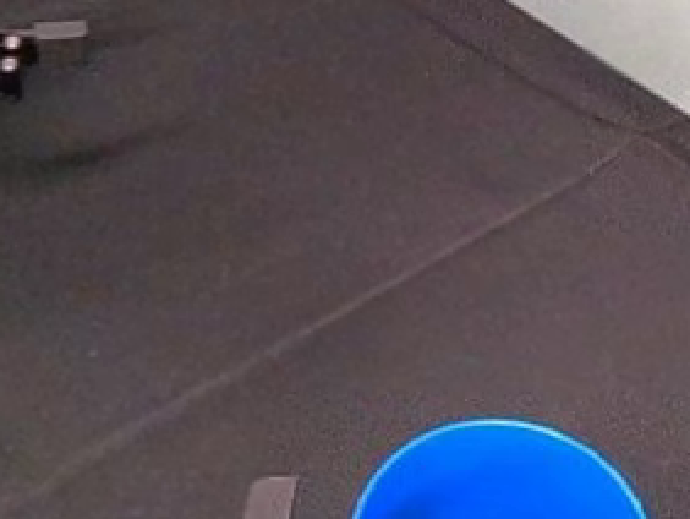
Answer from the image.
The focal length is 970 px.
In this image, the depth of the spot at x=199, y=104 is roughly 0.483 meters.
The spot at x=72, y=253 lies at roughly 0.410 meters from the camera.
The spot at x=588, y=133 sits 0.465 meters from the camera.
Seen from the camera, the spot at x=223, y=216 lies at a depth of 0.425 meters.
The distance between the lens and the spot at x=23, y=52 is 0.359 meters.
